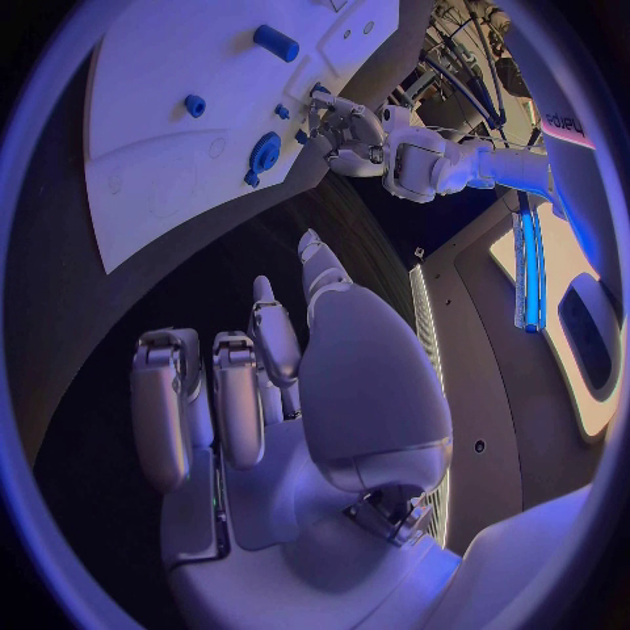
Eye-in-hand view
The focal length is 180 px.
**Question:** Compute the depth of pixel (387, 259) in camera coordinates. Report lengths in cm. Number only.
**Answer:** 216.3

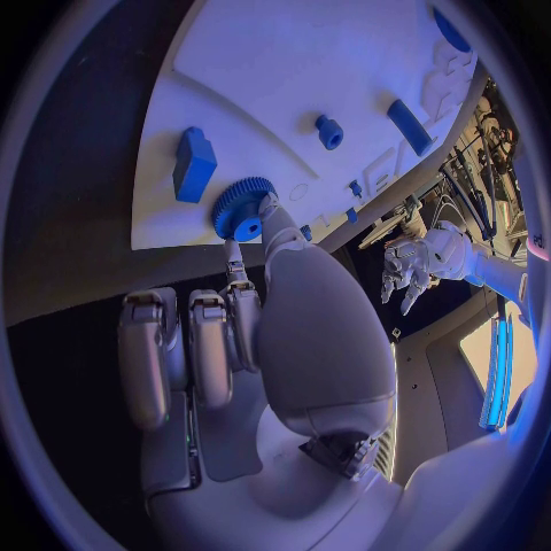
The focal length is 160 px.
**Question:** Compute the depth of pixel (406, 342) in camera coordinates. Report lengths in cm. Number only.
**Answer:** 184.6

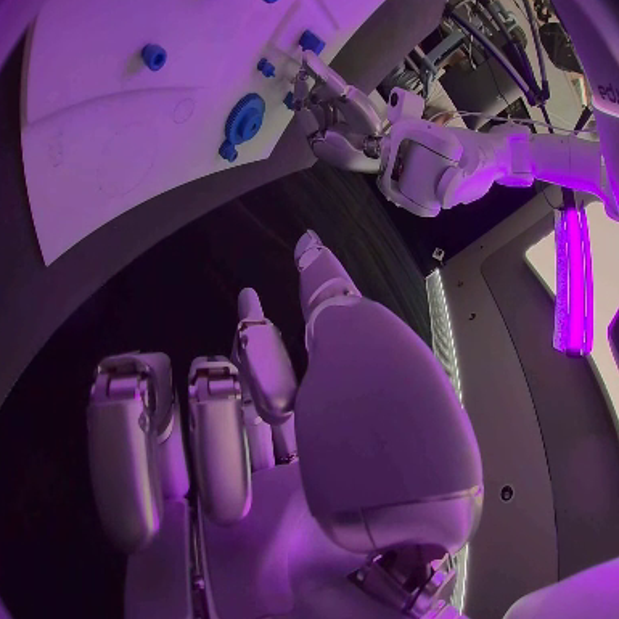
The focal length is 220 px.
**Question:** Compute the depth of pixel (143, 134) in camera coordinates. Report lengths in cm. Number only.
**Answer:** 13.4

